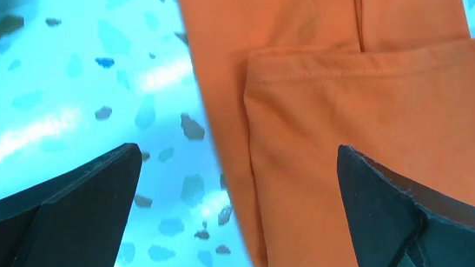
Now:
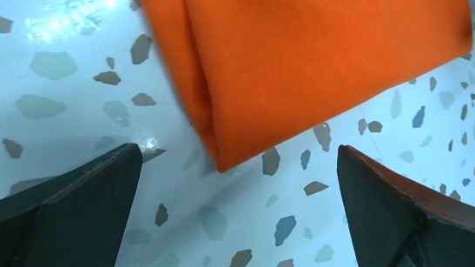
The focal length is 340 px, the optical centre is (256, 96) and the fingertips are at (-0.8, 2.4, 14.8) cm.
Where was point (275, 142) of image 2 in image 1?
out of view
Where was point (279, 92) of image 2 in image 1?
[319, 255]
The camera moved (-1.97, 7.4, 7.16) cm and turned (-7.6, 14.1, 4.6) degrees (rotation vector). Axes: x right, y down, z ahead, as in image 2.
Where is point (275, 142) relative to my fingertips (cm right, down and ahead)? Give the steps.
Same point in image 1: out of view, so can't triangulate
Estimated depth ≈ 16.8 cm
Right of the camera = (x − centre x) × depth / focal length = (275 − 256) × 16.8 / 340 = 0.9 cm
Down from the camera = (y − centre y) × depth / focal length = (142 − 96) × 16.8 / 340 = 2.3 cm
Offset = (right, down, depth) − fingertips = (0.9, 2.3, 16.8) − (-0.8, 2.4, 14.8) = (1.7, -0.1, 2.0) cm
Is that point where the fingertips would close? maybe
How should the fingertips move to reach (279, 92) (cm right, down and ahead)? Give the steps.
Same point in image 1: (319, 255)
Lens distortion: small
Without the rotation = (319, 255) rotated by (7.6, -14.1, -4.6) degrees = (244, 199)
Disparity in y = 199 − 92 = 107 px
Pixels from centre = 199 − 96 = 103 px
Depth = (focal length × move down − pixels from centre × move ahead) / disparity = (340 × 7.4 − 103 × 7.16) / 107 = (2516 − 737.48) / 107 = 1778.52 / 107 = 16.6 cm
Right of the camera = (x − centre x) × depth / focal length = (279 − 256) × 16.6 / 340 = 1.1 cm
Down from the camera = (y − centre y) × depth / focal length = (92 − 96) × 16.6 / 340 = -0.2 cm
Offset = (right, down, depth) − fingertips = (1.1, -0.2, 16.6) − (-0.8, 2.4, 14.8) = (1.9, -2.6, 1.8) cm
Is that point where the fingertips would close? no
